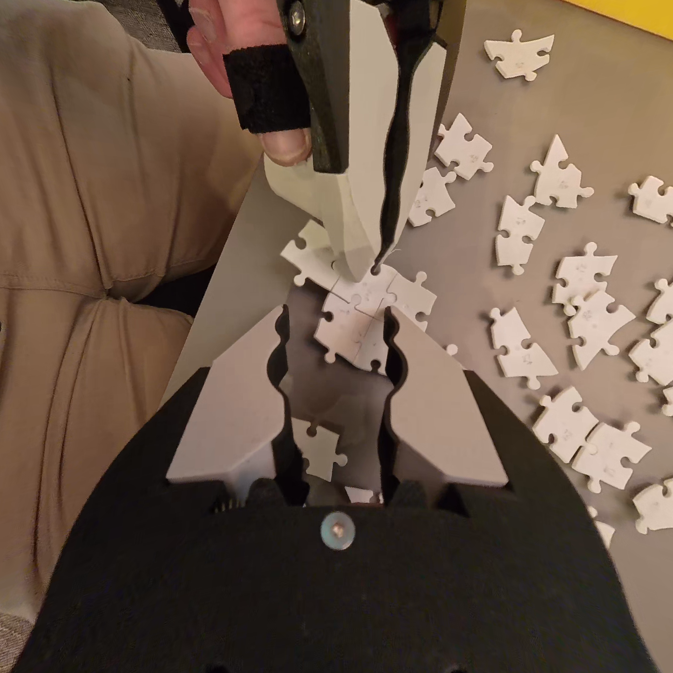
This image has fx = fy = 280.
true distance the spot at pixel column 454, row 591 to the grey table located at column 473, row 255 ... 16 cm
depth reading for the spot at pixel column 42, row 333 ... 20 cm
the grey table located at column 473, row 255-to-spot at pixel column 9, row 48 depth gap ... 3 cm
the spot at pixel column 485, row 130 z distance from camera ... 17 cm
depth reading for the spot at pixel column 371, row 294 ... 15 cm
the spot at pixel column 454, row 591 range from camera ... 4 cm
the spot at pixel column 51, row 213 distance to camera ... 20 cm
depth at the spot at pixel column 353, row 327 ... 15 cm
